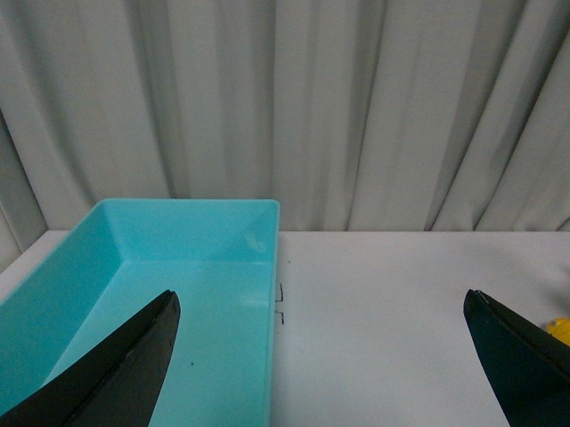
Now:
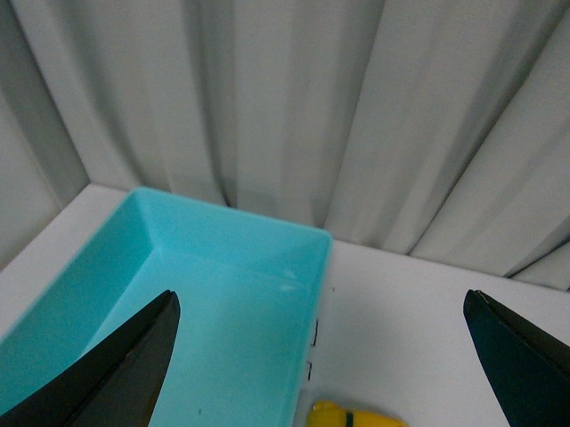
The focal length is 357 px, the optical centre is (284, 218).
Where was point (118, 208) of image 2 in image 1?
[89, 215]
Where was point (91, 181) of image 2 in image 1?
[49, 228]
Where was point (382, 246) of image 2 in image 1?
[323, 227]
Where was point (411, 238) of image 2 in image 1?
[343, 213]
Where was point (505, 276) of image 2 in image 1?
[425, 229]
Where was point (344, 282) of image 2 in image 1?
[298, 257]
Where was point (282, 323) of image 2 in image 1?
[252, 292]
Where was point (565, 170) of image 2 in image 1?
[426, 118]
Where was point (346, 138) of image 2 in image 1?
[271, 131]
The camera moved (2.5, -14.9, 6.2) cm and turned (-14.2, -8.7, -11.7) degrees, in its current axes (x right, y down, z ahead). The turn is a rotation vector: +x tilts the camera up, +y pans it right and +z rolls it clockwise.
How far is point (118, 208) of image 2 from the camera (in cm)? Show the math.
In image 1: (89, 215)
Lens distortion: small
With the camera's turn undone = (89, 215) rotated by (14.2, 8.7, 11.7) degrees = (161, 94)
Parallax in y = 94 - 208 = -114 px
Pixels from centre = 94 - 218 = -124 px
Depth = (focal length * move down - pixels from centre * move ahead) / parallax = (357 * (-14.9) - (-124) * 6.2) / (-114) = (-5319.3 - (-768.8)) / (-114) = -4550.5 / (-114) = 39.9 cm
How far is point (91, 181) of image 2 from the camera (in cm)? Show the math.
In image 1: (49, 228)
Lens distortion: small
With the camera's turn undone = (49, 228) rotated by (14.2, 8.7, 11.7) degrees = (124, 100)
Parallax in y = 100 - 181 = -81 px
Pixels from centre = 100 - 218 = -118 px
Depth = (focal length * move down - pixels from centre * move ahead) / parallax = (357 * (-14.9) - (-118) * 6.2) / (-81) = (-5319.3 - (-731.6)) / (-81) = -4587.7 / (-81) = 56.6 cm
